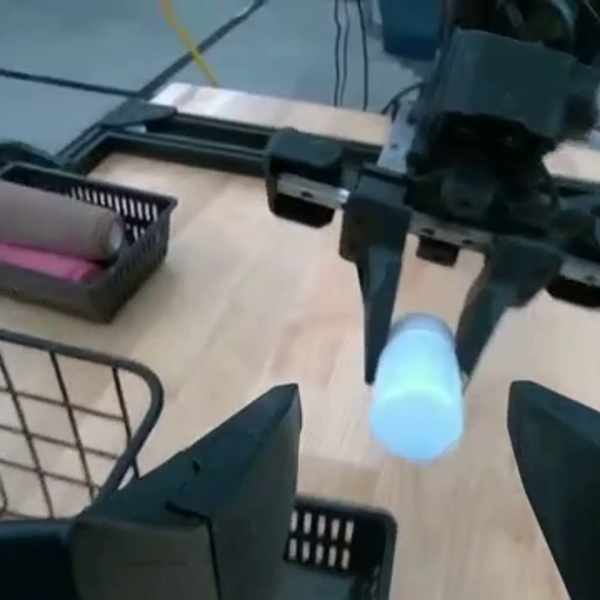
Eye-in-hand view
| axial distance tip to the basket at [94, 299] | 26 cm. |
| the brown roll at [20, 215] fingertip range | 36 cm. |
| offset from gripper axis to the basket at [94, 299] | 19 cm to the left and 7 cm down. |
